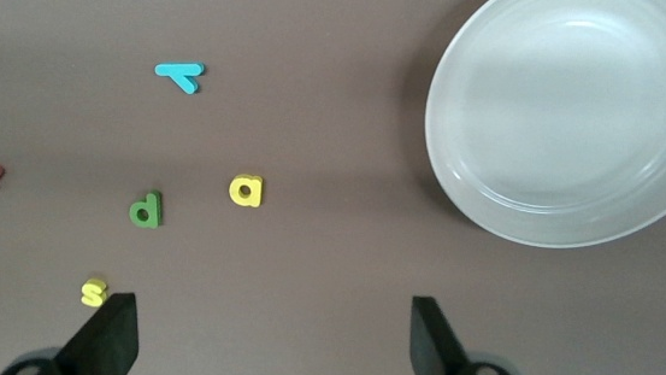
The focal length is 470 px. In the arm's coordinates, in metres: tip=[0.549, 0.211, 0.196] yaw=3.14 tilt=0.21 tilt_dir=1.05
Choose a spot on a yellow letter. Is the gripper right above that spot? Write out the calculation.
Yellow letter: at (245, 191)
Going straight down, the gripper lands at: (320, 136)
Gap right in the image ≈ -0.061 m
Gap up in the image ≈ -0.048 m
Image right, in the arm's axes = (cos(yaw), sin(yaw)) = (cos(3.14), sin(3.14)) = (-1.000, 0.002)
Image up, in the arm's axes = (-sin(yaw), cos(yaw)) = (-0.002, -1.000)
Move = gap right * image right + gap up * image up = -0.061 * (-1.000, 0.002) + (-0.048) * (-0.002, -1.000) = (0.061, 0.048) m
Goal = tip + move = (0.549, 0.211) + (0.061, 0.048) = (0.610, 0.259) m
Length of the move = sqrt(0.061^2 + 0.048^2) = 0.078 m
Lined up (within 0.02 m)? 0.078 >= 0.02, so no
